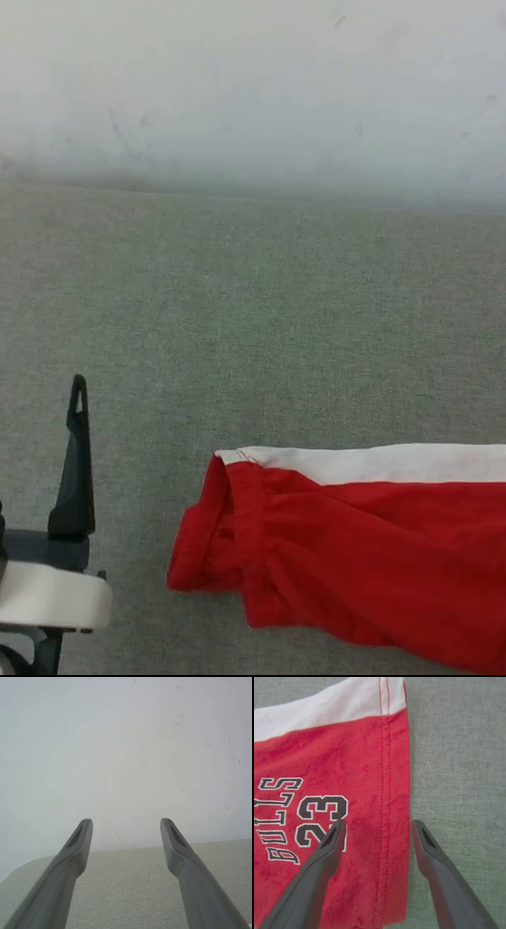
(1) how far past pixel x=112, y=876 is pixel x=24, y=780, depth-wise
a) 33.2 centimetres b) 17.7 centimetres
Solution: b) 17.7 centimetres
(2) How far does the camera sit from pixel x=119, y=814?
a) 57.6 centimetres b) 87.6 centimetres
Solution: a) 57.6 centimetres
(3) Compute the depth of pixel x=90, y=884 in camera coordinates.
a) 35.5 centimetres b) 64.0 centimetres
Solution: a) 35.5 centimetres
